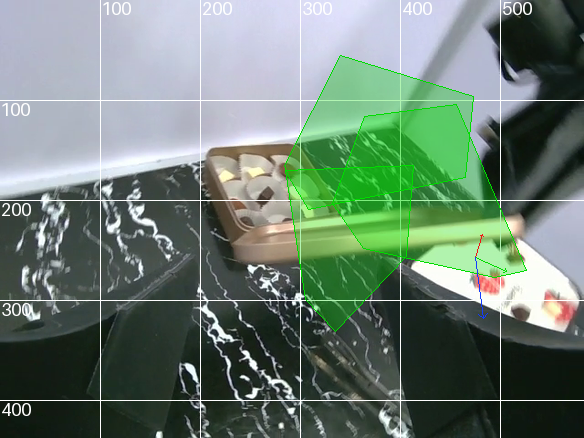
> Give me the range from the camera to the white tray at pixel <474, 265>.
27.3 in
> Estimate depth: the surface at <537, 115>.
9.9 in
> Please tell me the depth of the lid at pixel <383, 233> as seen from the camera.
8.2 in
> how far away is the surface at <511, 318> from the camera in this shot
3.4 in
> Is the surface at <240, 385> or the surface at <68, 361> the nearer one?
The surface at <68, 361>
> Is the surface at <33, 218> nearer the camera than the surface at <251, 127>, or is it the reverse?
The surface at <33, 218>
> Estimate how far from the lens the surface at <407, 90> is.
37.4 in
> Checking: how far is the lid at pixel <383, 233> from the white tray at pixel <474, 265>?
22.7 in
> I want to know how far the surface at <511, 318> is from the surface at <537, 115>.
9.0 in
